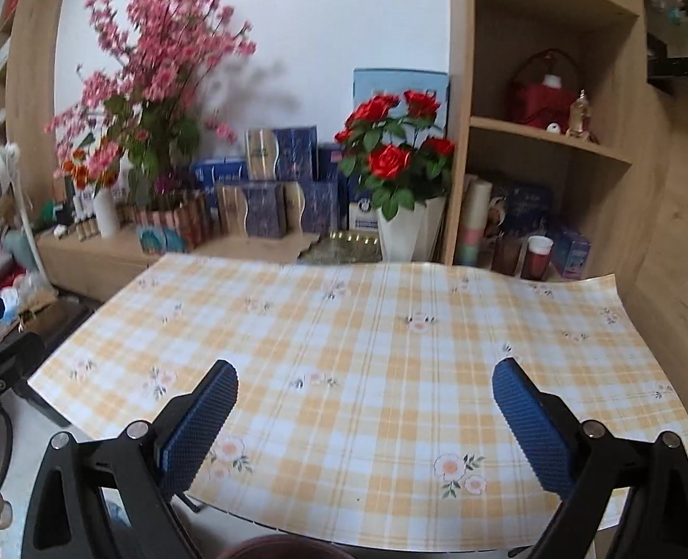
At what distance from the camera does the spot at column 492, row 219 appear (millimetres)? 814 millimetres
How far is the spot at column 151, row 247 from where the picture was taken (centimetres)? 88.1 centimetres
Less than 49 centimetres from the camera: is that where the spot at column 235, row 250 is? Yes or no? no
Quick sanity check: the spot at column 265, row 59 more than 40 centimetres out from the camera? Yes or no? yes
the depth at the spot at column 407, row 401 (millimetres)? 410 millimetres
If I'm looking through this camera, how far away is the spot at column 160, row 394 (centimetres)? 40.5 centimetres
